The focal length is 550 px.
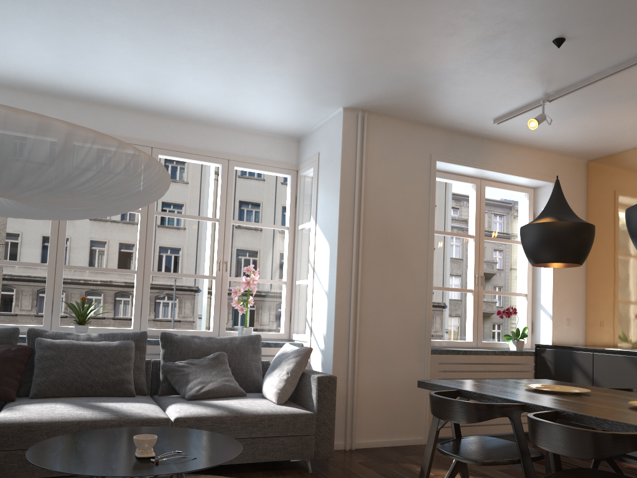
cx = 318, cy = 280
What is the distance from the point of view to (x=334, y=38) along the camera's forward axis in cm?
344

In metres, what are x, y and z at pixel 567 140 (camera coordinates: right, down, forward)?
(2.32, -1.30, 5.13)

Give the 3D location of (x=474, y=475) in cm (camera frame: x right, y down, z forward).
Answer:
(108, 135, 381)

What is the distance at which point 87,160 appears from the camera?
1.91 m

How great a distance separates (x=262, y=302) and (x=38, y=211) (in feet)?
172

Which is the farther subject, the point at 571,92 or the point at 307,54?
the point at 571,92

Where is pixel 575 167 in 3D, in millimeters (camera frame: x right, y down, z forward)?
(2636, -1163, 5652)

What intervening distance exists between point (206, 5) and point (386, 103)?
5.79 ft

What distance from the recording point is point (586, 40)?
10.9 feet

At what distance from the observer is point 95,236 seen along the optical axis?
184ft

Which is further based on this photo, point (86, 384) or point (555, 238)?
point (86, 384)

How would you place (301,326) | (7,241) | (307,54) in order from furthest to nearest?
(7,241), (301,326), (307,54)

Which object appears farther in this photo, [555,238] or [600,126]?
[600,126]

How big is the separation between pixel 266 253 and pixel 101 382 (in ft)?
169

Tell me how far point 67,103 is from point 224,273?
1.93m

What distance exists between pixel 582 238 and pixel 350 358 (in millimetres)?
2025

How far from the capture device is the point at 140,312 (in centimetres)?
474

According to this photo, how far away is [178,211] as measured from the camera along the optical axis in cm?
5719

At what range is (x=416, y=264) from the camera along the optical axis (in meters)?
4.79

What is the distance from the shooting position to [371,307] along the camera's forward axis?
4582 mm

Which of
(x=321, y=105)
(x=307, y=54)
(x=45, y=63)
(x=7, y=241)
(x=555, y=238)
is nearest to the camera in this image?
(x=555, y=238)

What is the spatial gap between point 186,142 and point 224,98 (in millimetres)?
692

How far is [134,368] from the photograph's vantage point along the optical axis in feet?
13.2
